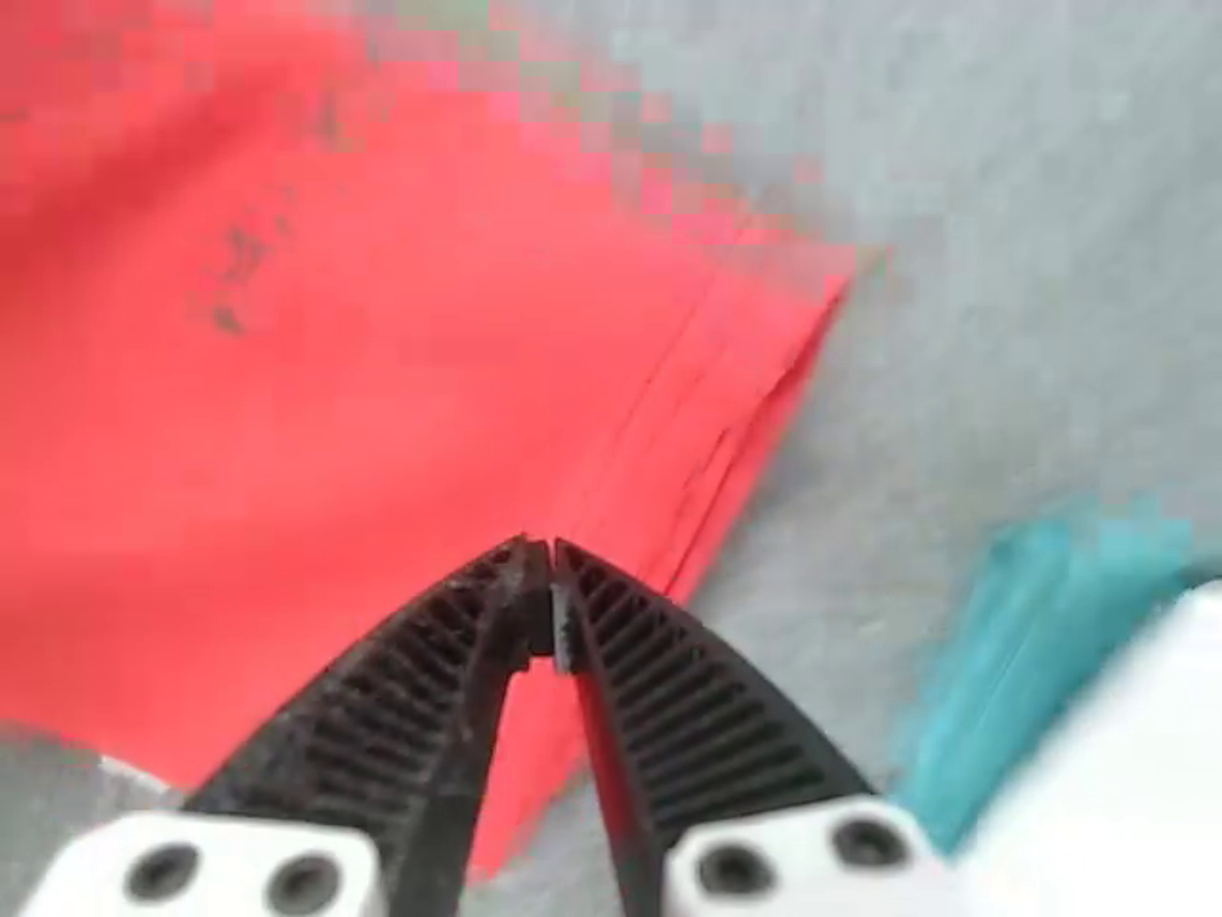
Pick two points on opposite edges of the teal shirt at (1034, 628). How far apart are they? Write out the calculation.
Physical span ~ 8.8 cm
Opposite edges: (895, 785), (1142, 508)
Span in the image = sqrt((1142 - 895)**2 + (785 - 508)**2) = 371 px
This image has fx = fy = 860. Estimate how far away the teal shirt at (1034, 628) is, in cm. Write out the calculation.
Depth = focal length * physical span / span in the image = 860 * 8.8 / 371 = 20.4 cm
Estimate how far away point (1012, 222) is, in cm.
19.4
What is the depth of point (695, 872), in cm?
7.4
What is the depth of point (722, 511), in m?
0.196
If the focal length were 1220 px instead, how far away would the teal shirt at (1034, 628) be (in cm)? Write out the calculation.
Depth = focal length * physical span / span in the image = 1220 * 8.8 / 371 = 28.9 cm
